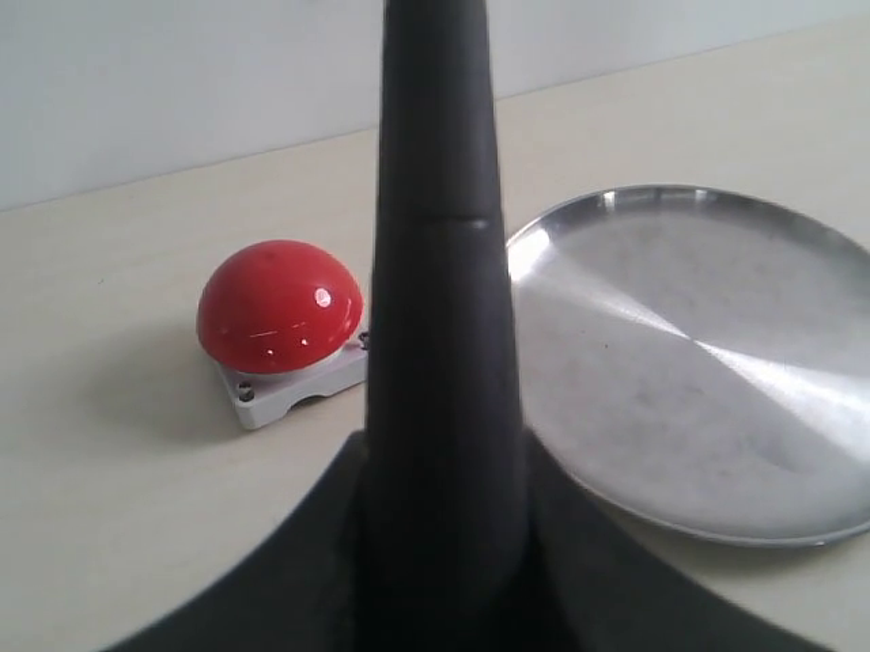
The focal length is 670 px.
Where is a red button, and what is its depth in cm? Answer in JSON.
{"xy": [282, 304], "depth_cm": 35.5}
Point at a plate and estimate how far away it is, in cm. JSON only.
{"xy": [693, 319], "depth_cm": 41.5}
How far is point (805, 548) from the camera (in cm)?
31.4
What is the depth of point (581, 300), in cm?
43.0
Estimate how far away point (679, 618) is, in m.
0.062
